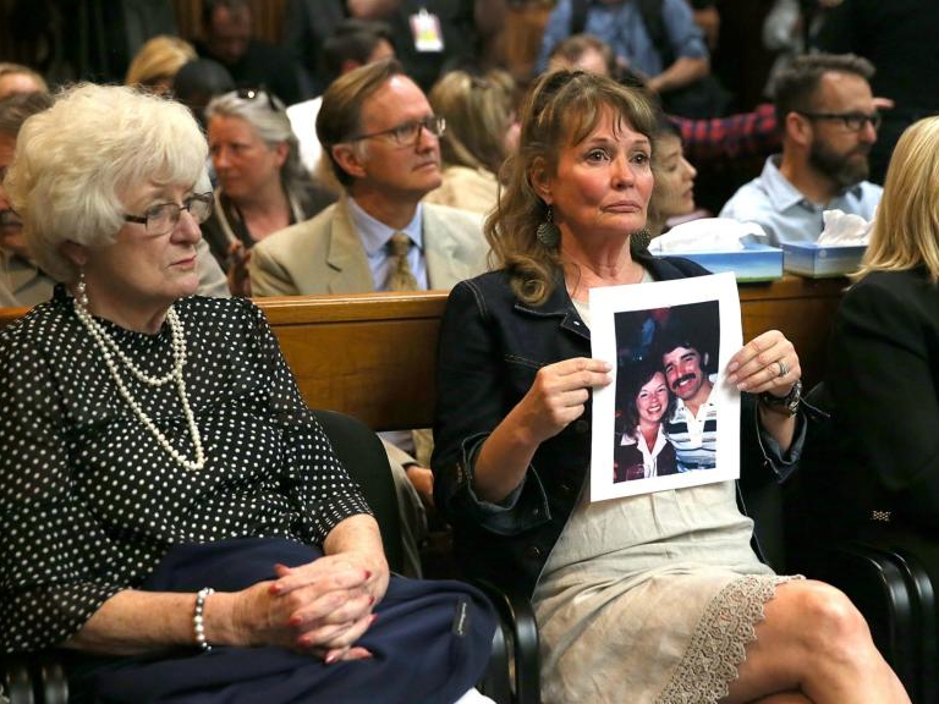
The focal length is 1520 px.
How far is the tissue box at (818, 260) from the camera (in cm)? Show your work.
Edge pixels: (783, 258), (862, 260)
Physical size ≈ 15.9 cm
Size in the image = √((862 − 783)² + (260 − 258)²) = 79 px
Distance from the camera = focal length × physical size ÷ size in the image = 1520 × 15.9 ÷ 79 = 305.9 cm
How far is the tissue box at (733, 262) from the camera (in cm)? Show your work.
Edge pixels: (663, 255), (768, 245)
Physical size ≈ 20.7 cm
Size in the image = √((768 − 663)² + (255 − 245)²) = 105 px
Distance from the camera = focal length × physical size ÷ size in the image = 1520 × 20.7 ÷ 105 = 299.7 cm
